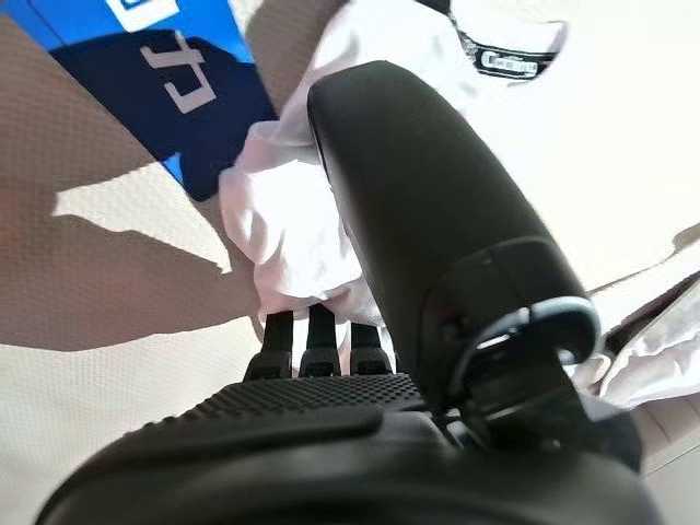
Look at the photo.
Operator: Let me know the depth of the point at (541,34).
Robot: 0.151 m.
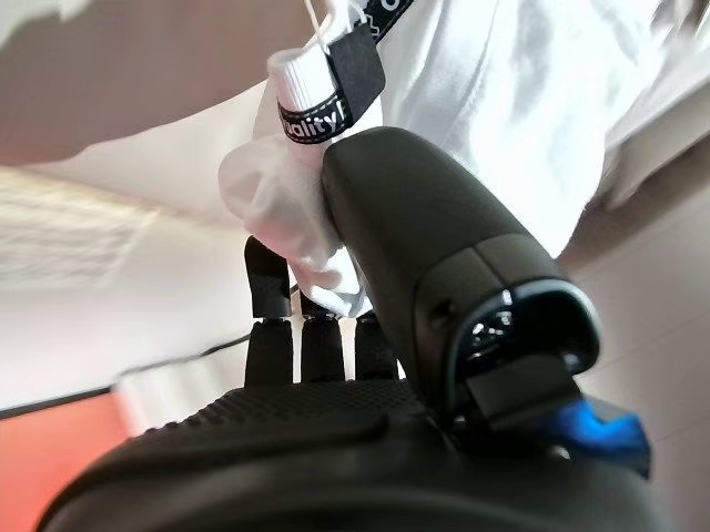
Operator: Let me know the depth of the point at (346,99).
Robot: 0.089 m.
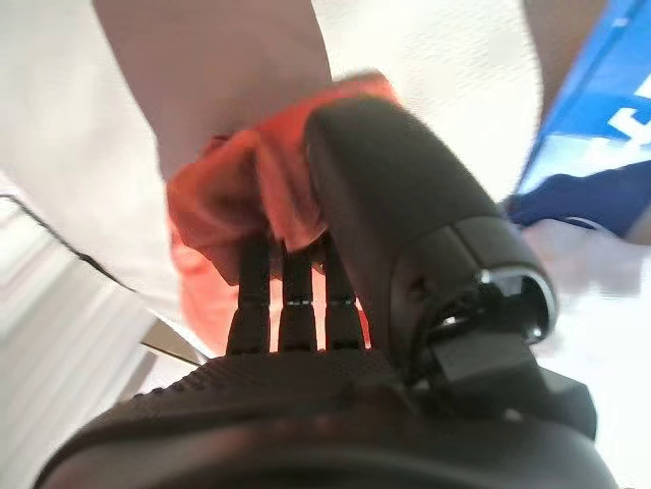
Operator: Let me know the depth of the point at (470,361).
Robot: 0.046 m.
